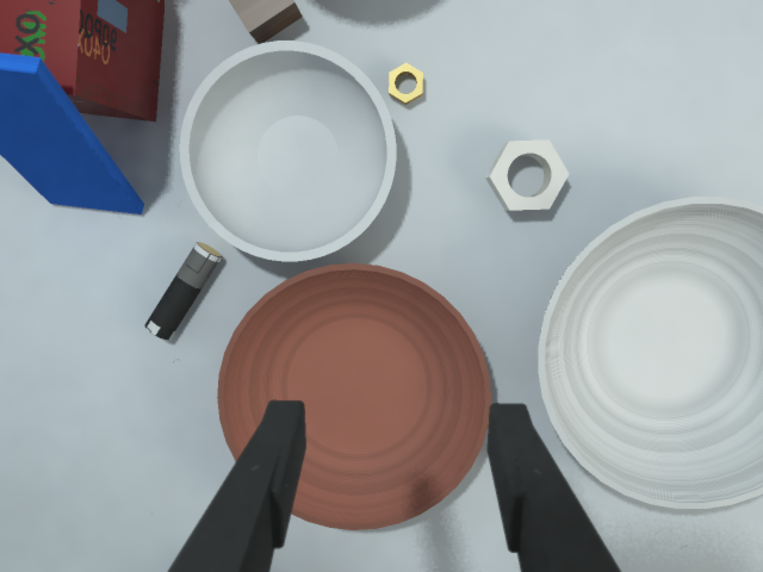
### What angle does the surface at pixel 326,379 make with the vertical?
Approximately 90°

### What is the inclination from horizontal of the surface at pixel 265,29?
Approximately 89°

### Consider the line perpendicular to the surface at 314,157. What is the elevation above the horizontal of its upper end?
Approximately 90°

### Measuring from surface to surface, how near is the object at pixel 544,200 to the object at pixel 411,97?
Approximately 2 inches

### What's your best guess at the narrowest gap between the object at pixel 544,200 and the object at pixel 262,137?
Approximately 2 inches

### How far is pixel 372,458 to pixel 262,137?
Approximately 7 inches

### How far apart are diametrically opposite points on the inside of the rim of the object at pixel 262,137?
Approximately 3 inches

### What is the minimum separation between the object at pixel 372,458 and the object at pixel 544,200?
Approximately 2 inches

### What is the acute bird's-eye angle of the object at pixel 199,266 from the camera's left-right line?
Approximately 56°

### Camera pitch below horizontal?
Approximately 83°

